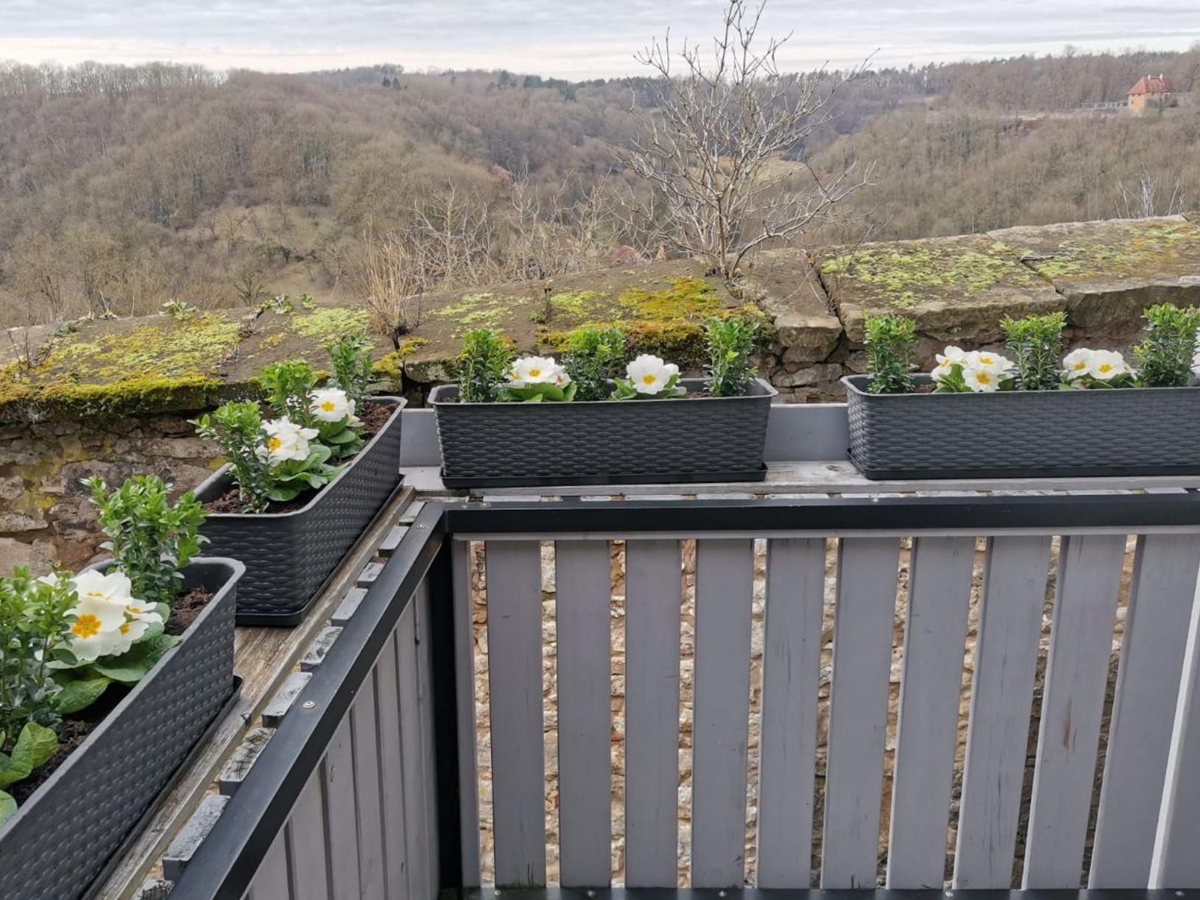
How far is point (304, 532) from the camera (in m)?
1.283
